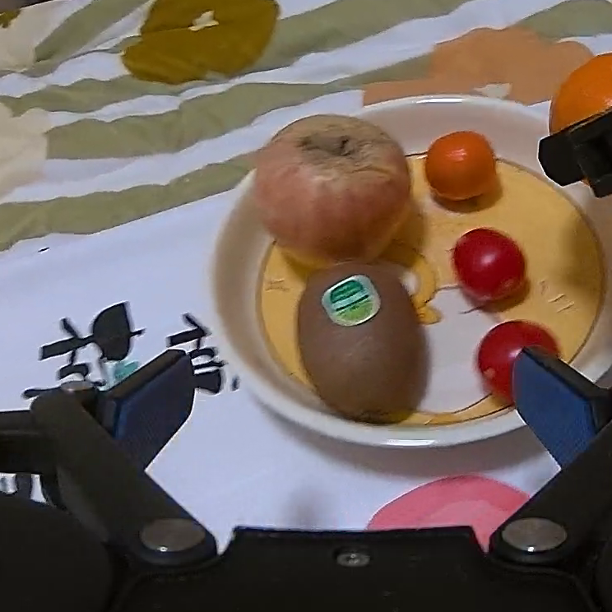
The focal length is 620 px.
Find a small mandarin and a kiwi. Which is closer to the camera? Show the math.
Small mandarin: pixel (461, 165), depth ~ 28.8 cm
Kiwi: pixel (362, 349), depth ~ 21.6 cm
Comparison: 21.6 < 28.8
Closer to the camera: kiwi
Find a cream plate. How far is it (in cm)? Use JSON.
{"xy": [233, 258], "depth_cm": 28.0}
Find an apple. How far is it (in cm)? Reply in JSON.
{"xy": [331, 188], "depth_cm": 24.5}
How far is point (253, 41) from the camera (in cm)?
81.1
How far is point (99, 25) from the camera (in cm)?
97.0
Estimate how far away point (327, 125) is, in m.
0.272
